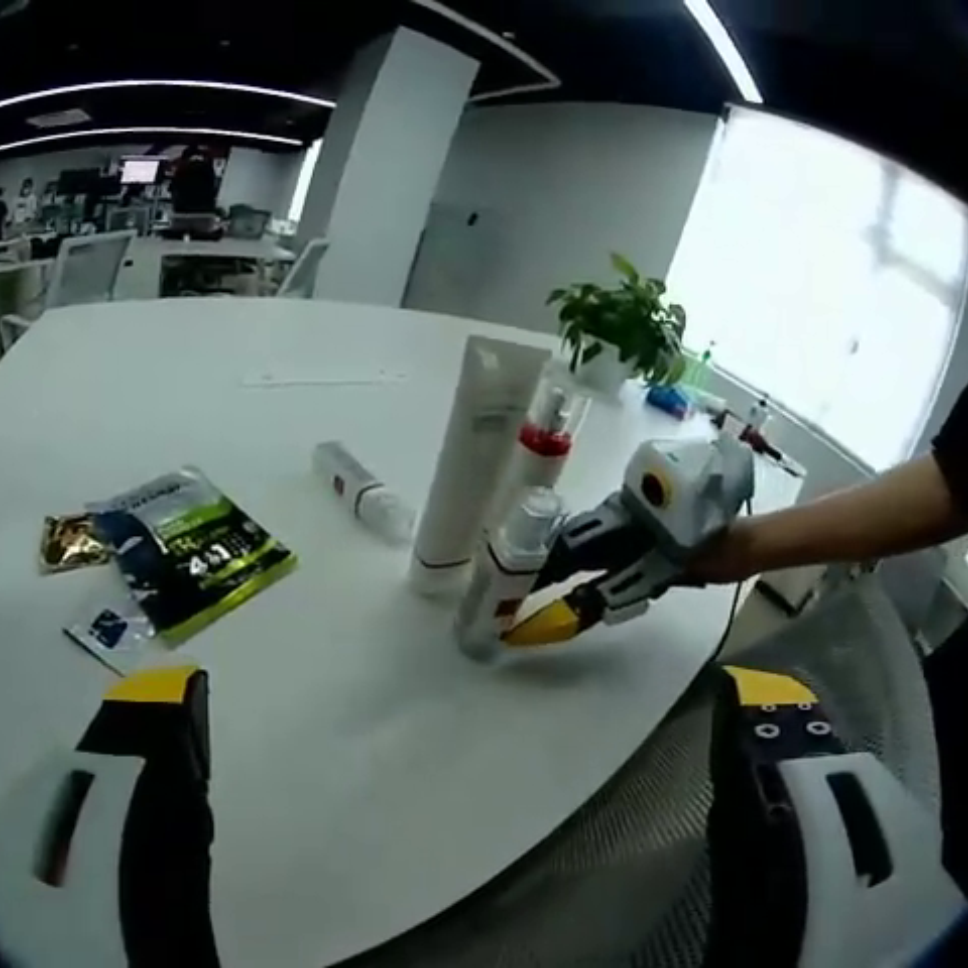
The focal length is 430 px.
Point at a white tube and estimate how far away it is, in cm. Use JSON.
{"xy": [499, 374], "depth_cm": 22.5}
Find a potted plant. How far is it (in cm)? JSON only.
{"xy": [624, 331], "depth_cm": 94.2}
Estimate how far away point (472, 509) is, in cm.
27.3
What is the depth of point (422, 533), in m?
0.285
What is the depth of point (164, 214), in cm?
253.1
